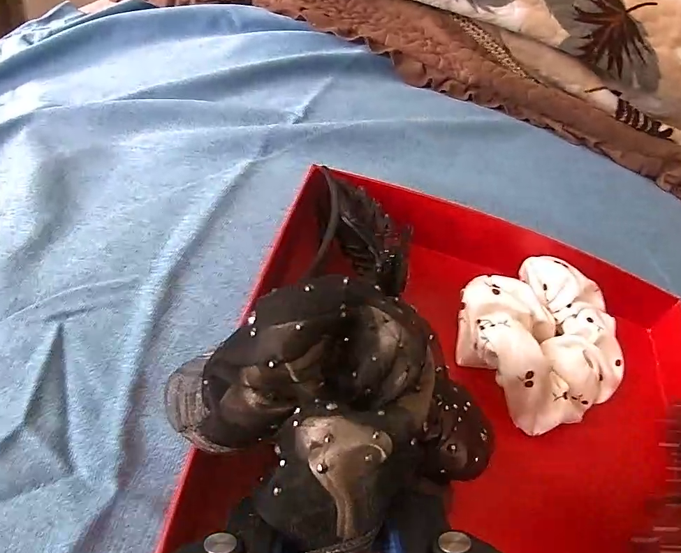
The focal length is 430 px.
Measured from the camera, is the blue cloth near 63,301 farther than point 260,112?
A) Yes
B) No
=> B
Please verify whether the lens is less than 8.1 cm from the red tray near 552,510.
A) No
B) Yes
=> A
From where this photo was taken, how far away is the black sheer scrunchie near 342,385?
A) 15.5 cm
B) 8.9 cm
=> B
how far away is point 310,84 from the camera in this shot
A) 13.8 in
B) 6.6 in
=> A
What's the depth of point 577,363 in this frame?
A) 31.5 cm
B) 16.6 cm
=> B
